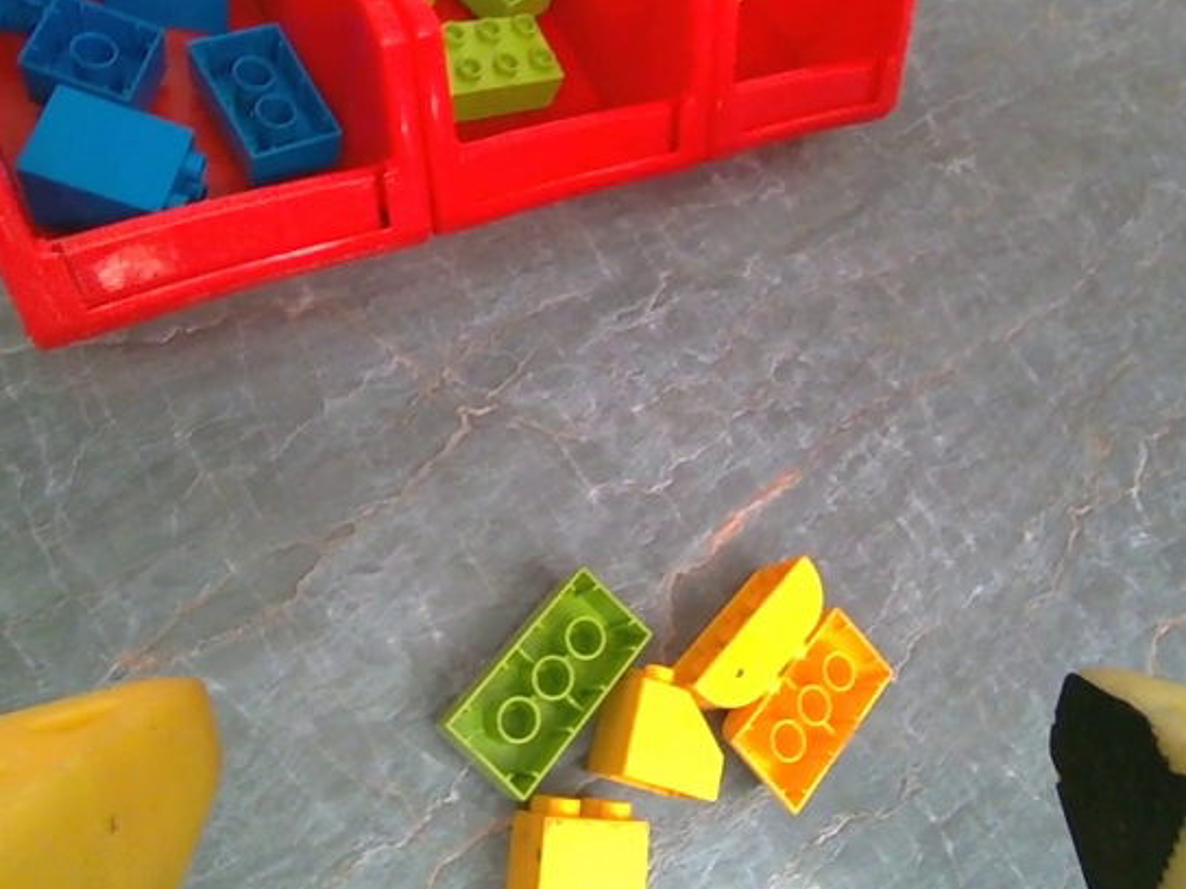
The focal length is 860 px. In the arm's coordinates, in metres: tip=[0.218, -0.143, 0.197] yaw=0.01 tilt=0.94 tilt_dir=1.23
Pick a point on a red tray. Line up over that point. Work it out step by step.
Red tray: at (683, 72)
Spot straight below the gripper: (364, 750)
Error right in the picture ≈ 0.081 m
Error up in the picture ≈ 0.236 m
Picture right, in the arm's axes = (cos(yaw), sin(yaw)) = (cos(0.01), sin(0.01)) = (1.000, 0.010)
Picture up, in the arm's axes = (-sin(yaw), cos(yaw)) = (-0.010, 1.000)
Move = error right × picture right + error up × picture up = 0.081 × (1.000, 0.010) + 0.236 × (-0.010, 1.000) = (0.079, 0.237) m
Target = tip + move = (0.218, -0.143) + (0.079, 0.237) = (0.297, 0.094) m
Length of the move = √(0.079² + 0.237²) = 0.250 m
Already lined up (within 0.02 m)? 0.250 ≥ 0.02, so no
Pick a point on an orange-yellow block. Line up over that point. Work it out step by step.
Orange-yellow block: at (576, 846)
Spot straight below the gripper: (364, 750)
Error right in the picture ≈ 0.055 m
Error up in the picture ≈ -0.025 m
Picture right, in the arm's axes = (cos(yaw), sin(yaw)) = (cos(0.01), sin(0.01)) = (1.000, 0.010)
Picture up, in the arm's axes = (-sin(yaw), cos(yaw)) = (-0.010, 1.000)
Move = error right × picture right + error up × picture up = 0.055 × (1.000, 0.010) + (-0.025) × (-0.010, 1.000) = (0.055, -0.024) m
Target = tip + move = (0.218, -0.143) + (0.055, -0.024) = (0.273, -0.167) m
Length of the move = √(0.055² + (-0.024)²) = 0.060 m
Already lined up (within 0.02 m)? 0.060 ≥ 0.02, so no
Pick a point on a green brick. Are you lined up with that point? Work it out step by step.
Green brick: at (513, 724)
Spot straight below the gripper: (364, 750)
Error right in the picture ≈ 0.040 m
Error up in the picture ≈ 0.008 m
Picture right, in the arm's axes = (cos(yaw), sin(yaw)) = (cos(0.01), sin(0.01)) = (1.000, 0.010)
Picture up, in the arm's axes = (-sin(yaw), cos(yaw)) = (-0.010, 1.000)
Move = error right × picture right + error up × picture up = 0.040 × (1.000, 0.010) + 0.008 × (-0.010, 1.000) = (0.040, 0.008) m
Target = tip + move = (0.218, -0.143) + (0.040, 0.008) = (0.258, -0.135) m
Length of the move = √(0.040² + 0.008²) = 0.041 m
Lined up (within 0.02 m)? 0.041 ≥ 0.02, so no
